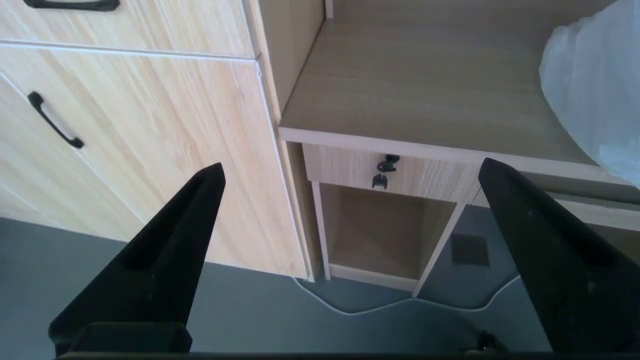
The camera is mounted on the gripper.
pixel (364, 210) z-depth:
42.7 inches
pixel (405, 66) z-depth:
22.4 inches
nearer to lens (pixel (553, 131) / pixel (313, 256)):
pixel (553, 131)
farther of pixel (102, 66) and pixel (454, 76):
pixel (454, 76)
depth at pixel (562, 133):
18.0 inches
